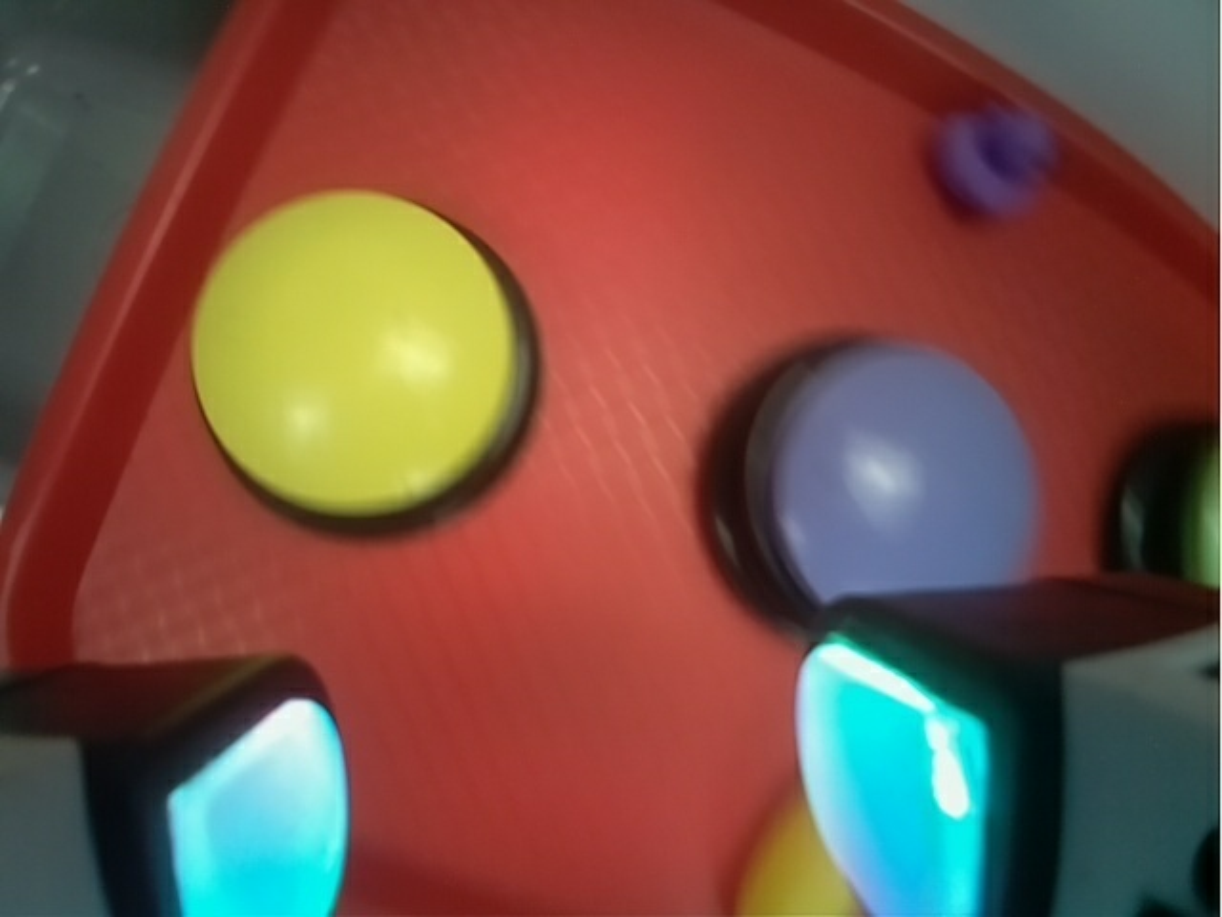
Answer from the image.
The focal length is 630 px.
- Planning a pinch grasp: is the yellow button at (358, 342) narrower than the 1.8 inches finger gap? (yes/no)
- no
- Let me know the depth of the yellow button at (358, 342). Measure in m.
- 0.133 metres
